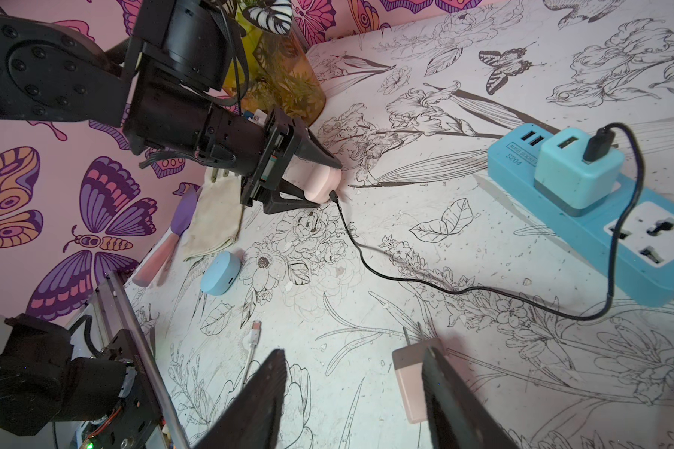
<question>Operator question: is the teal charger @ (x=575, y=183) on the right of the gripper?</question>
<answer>Yep.</answer>
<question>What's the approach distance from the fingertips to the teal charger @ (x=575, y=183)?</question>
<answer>9.5 centimetres.</answer>
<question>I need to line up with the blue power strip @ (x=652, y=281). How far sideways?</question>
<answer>17.9 centimetres to the right.</answer>
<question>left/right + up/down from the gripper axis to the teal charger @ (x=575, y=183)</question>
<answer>14.3 centimetres to the right, 3.5 centimetres up.</answer>
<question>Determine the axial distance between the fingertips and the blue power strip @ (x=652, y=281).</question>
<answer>5.9 centimetres.</answer>
